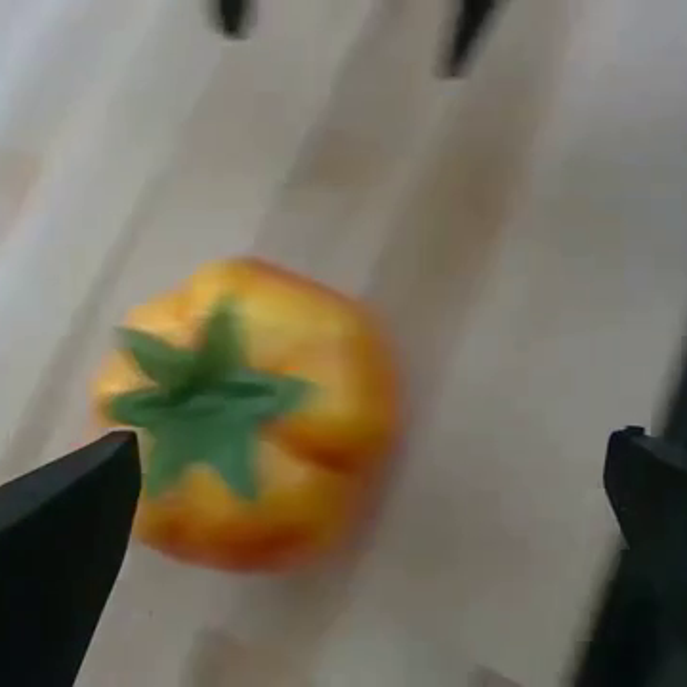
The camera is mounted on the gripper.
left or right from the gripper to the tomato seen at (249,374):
left
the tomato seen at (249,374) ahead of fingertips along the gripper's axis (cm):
3
